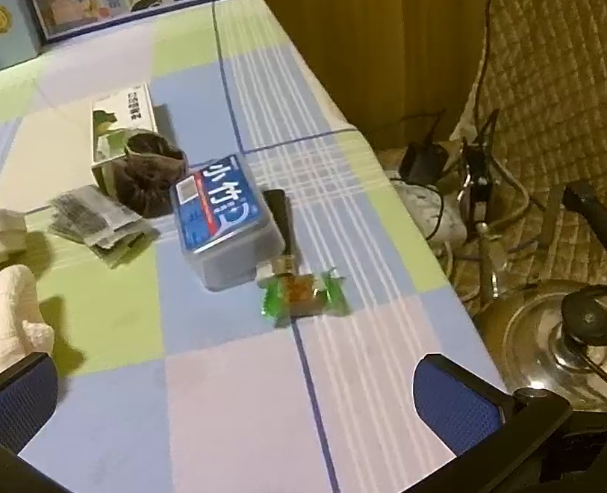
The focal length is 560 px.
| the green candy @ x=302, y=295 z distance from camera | 31 centimetres |
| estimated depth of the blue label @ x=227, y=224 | 32 centimetres |
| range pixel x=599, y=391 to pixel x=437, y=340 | 22 centimetres |
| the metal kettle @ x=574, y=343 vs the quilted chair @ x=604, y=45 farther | The quilted chair |
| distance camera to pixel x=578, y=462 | 8 centimetres |
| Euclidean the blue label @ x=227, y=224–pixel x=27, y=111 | 36 centimetres |
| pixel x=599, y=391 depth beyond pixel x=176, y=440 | 14 centimetres |
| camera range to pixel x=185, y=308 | 33 centimetres |
